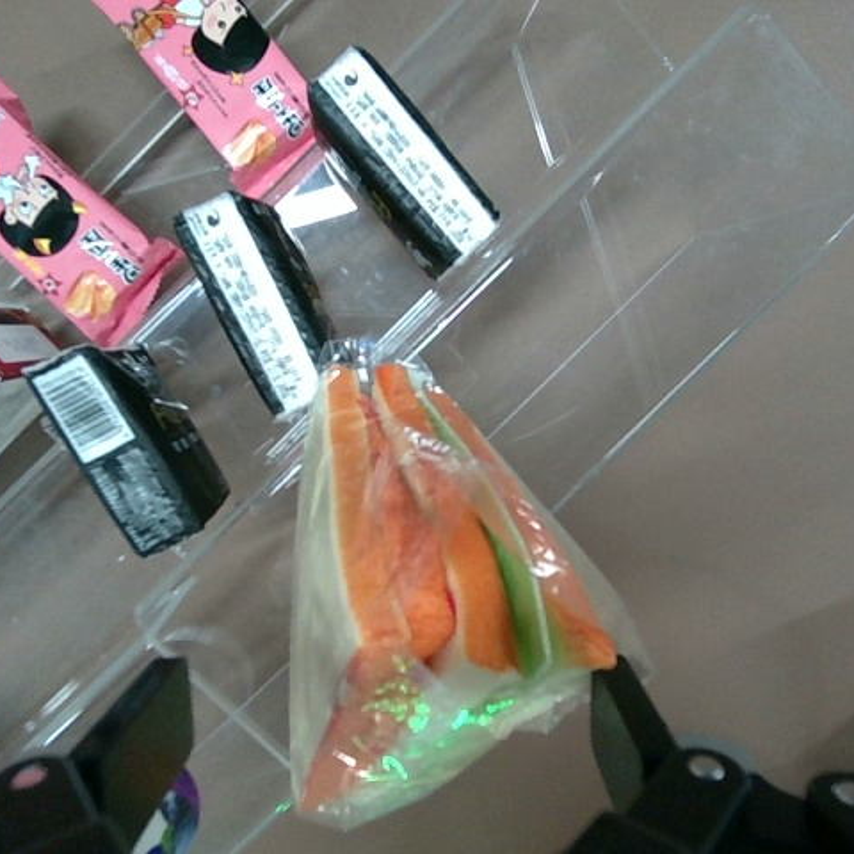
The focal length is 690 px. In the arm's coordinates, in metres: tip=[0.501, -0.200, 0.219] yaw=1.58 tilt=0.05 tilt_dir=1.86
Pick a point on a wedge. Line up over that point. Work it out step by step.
Wedge: at (433, 614)
Going straight down, the gripper lands at: (397, 663)
Error right in the picture ~ 0.007 m
Error up in the picture ~ 0.019 m
Picture right, in the arm's axes = (cos(yaw), sin(yaw)) = (cos(1.58), sin(1.58)) = (-0.009, 1.000)
Picture up, in the arm's axes = (-sin(yaw), cos(yaw)) = (-1.000, -0.009)
Move = error right * picture right + error up * picture up = 0.007 * (-0.009, 1.000) + 0.019 * (-1.000, -0.009) = (-0.019, 0.007) m
New position = tip + move = (0.501, -0.200) + (-0.019, 0.007) = (0.482, -0.193) m
Distance to move = sqrt((-0.019)**2 + 0.007**2) = 0.02025 m
Lined up already (within 0.02 m)? 0.02025 >= 0.02, so no
